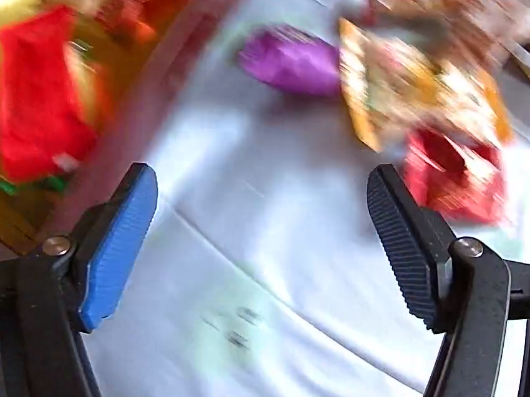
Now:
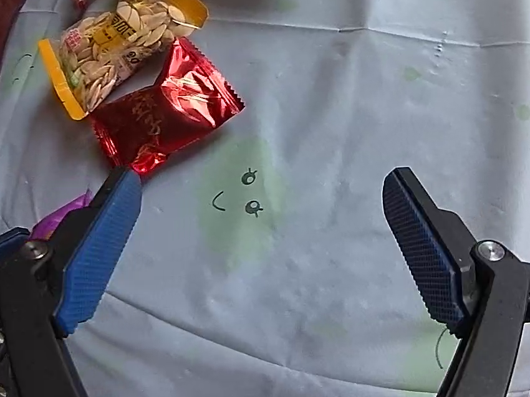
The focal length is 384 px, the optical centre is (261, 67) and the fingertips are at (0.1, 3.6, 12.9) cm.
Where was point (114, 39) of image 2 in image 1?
[426, 88]
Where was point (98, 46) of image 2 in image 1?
[409, 84]
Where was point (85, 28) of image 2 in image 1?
[406, 59]
